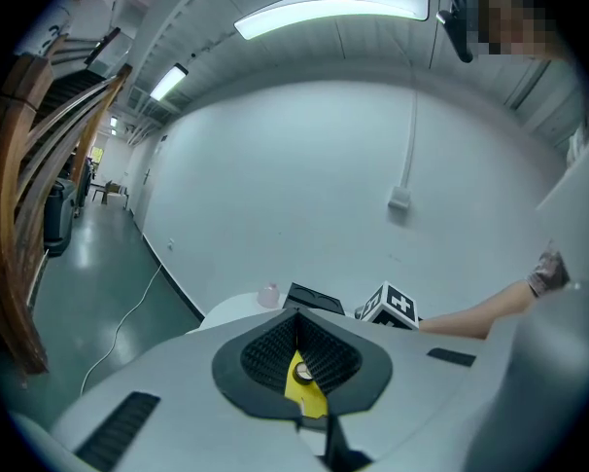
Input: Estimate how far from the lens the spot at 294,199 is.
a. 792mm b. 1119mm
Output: a. 792mm
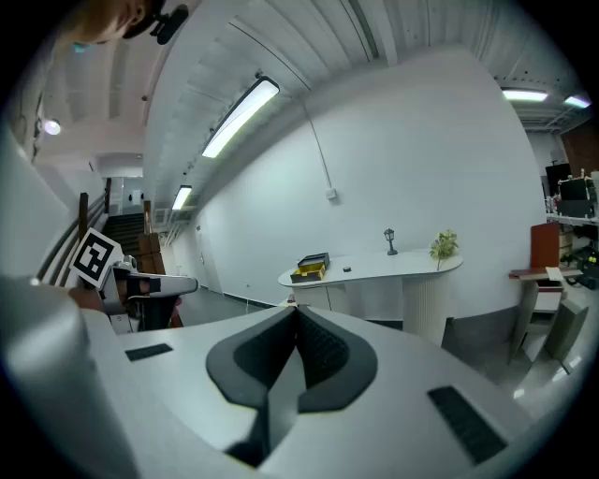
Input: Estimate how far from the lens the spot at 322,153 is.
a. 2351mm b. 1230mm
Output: b. 1230mm
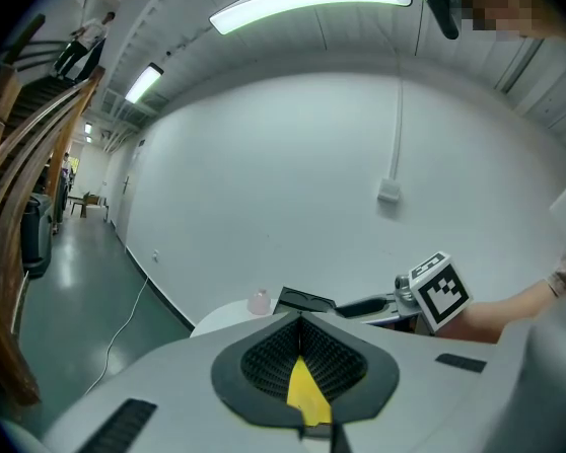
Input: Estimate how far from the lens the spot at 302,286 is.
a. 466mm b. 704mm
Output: b. 704mm
